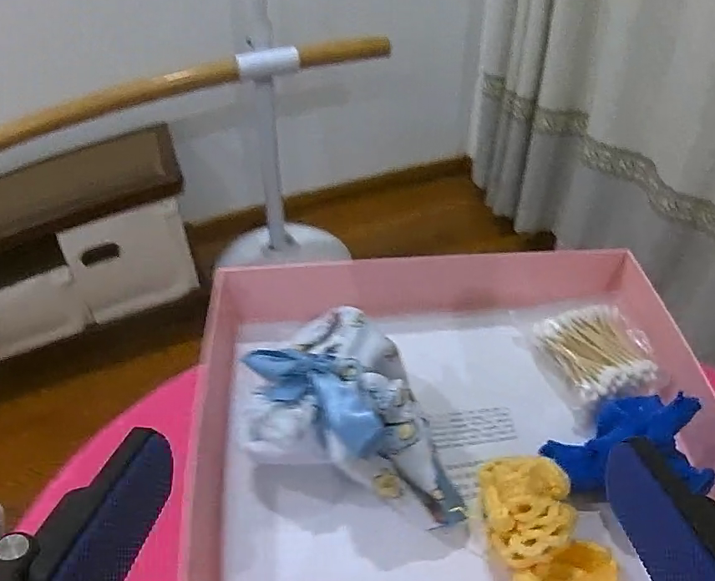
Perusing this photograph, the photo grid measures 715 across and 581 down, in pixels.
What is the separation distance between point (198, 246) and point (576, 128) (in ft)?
3.795

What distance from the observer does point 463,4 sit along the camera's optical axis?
1.464 m

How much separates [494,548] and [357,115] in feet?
4.886

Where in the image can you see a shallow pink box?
(693, 364)

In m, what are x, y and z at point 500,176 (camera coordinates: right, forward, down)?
(0.438, 1.579, -0.351)

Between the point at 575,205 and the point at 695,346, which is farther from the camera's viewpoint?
the point at 575,205

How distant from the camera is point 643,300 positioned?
0.373 metres

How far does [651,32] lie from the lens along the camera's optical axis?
94.6 cm

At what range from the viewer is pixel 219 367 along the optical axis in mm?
350

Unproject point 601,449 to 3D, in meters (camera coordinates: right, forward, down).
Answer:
(0.144, 0.286, 0.096)

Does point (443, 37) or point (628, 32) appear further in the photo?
point (443, 37)

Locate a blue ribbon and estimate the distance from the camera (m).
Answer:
(338, 402), 0.295 m

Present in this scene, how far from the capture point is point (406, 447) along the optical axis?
29.6 centimetres

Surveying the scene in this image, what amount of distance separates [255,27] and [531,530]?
111.2 centimetres

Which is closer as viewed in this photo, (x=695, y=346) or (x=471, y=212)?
(x=695, y=346)

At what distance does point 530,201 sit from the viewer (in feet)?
4.924

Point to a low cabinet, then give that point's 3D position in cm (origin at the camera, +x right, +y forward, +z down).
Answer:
(33, 280), at (-78.1, 111.7, -2.0)

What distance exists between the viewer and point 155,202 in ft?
3.766

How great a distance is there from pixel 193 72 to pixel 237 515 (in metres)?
0.956

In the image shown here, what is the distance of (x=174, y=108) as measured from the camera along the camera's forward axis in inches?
52.29

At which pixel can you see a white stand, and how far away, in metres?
(264, 57), 1.031 metres
